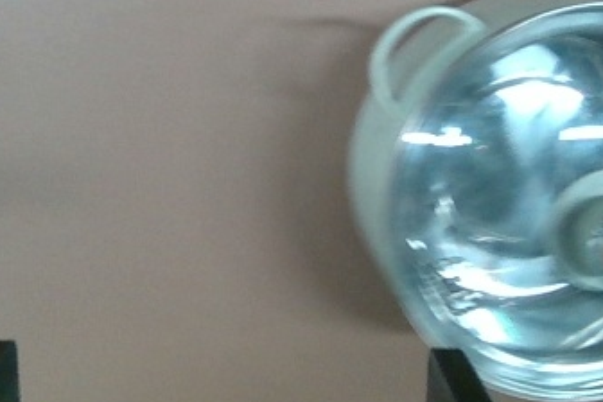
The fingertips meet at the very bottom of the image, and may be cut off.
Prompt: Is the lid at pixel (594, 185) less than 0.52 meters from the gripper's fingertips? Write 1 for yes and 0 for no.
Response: 1

